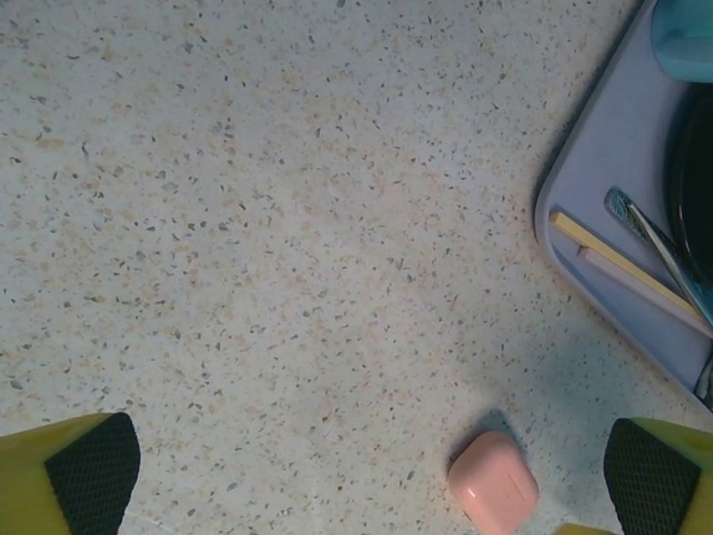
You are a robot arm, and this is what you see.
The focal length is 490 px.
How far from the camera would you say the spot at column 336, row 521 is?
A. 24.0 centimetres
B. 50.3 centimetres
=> A. 24.0 centimetres
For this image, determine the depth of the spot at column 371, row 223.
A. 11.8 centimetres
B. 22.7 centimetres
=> B. 22.7 centimetres
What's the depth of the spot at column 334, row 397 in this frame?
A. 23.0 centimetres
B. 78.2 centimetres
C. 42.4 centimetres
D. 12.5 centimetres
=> A. 23.0 centimetres
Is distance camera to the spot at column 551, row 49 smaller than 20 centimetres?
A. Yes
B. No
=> B. No
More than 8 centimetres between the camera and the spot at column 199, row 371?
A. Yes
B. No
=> A. Yes
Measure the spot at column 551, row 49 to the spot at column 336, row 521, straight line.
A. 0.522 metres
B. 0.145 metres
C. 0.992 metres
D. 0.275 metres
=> D. 0.275 metres
